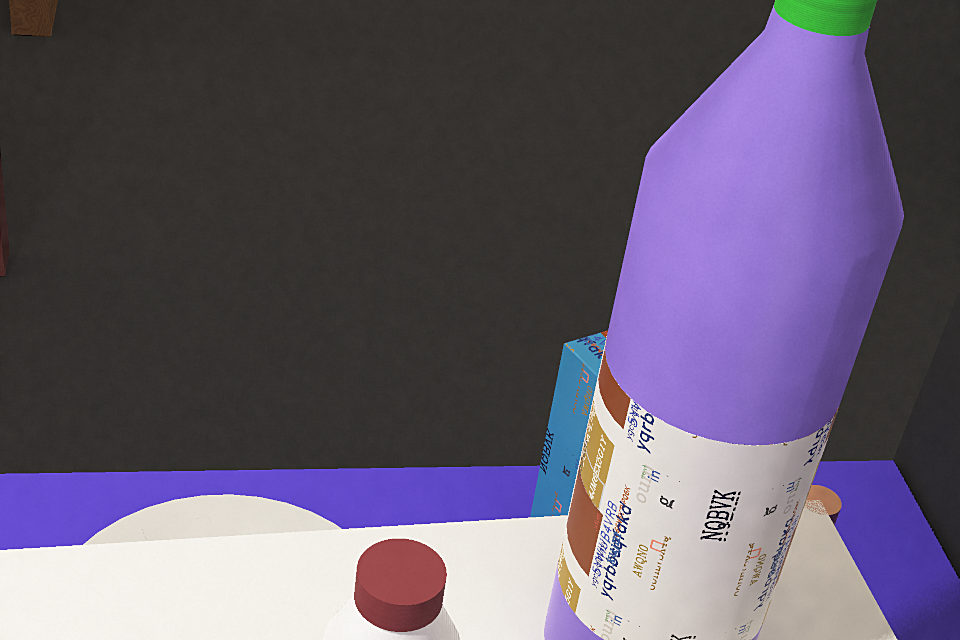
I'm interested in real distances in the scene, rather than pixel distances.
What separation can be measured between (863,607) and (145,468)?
1.344 m

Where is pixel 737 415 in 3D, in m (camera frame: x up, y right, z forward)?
(-0.032, 0.087, 0.486)

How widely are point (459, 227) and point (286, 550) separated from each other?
5.838 feet

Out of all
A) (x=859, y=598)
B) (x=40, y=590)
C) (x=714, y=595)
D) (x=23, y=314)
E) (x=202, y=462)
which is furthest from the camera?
(x=23, y=314)

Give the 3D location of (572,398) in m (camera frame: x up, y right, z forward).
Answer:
(-0.046, 0.054, 0.839)

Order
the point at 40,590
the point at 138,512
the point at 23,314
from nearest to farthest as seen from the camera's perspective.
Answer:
the point at 40,590 < the point at 138,512 < the point at 23,314

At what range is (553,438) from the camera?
0.868 m

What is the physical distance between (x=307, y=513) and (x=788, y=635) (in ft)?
1.247

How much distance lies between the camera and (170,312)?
212.0 cm

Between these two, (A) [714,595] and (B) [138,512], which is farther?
(B) [138,512]

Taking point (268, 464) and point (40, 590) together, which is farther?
point (268, 464)

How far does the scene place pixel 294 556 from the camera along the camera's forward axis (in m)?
0.637

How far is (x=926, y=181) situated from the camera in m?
2.723

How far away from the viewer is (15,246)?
86.83 inches

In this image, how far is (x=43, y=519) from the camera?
913 mm

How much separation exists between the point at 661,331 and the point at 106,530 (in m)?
0.517

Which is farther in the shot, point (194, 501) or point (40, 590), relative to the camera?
point (194, 501)

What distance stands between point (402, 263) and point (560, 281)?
0.838 feet

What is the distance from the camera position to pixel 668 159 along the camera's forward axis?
0.470 m

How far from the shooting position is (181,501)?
3.010 ft

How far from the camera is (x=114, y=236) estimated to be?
2.259m

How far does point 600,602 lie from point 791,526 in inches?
3.15

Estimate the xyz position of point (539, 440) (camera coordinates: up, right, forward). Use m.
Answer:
(-0.167, 0.083, 1.988)
